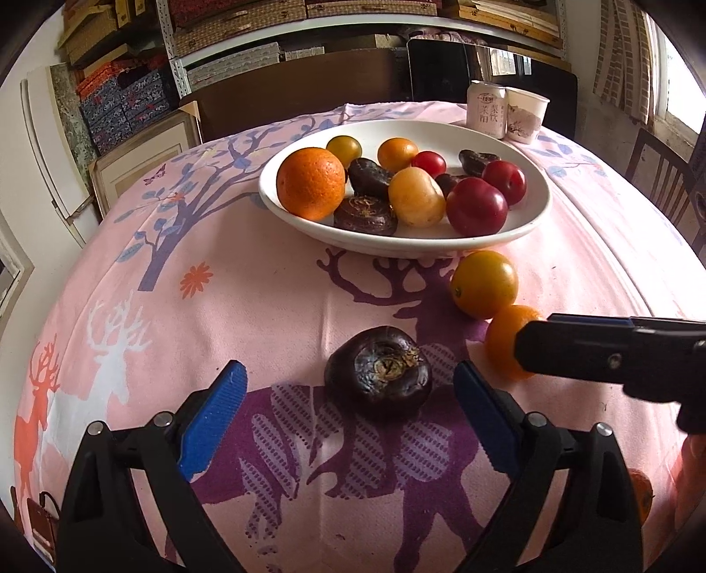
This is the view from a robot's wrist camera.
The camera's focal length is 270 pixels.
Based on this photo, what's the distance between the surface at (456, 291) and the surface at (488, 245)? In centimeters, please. 3.1 cm
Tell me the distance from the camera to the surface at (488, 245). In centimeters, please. 13.0 cm
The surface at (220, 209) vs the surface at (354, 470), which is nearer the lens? The surface at (354, 470)
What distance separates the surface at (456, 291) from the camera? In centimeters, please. 13.0 cm
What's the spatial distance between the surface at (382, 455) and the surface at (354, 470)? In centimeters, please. 1.4 cm
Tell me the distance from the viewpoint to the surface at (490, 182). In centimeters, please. 17.8 cm
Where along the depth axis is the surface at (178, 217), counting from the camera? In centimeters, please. 25.9 cm
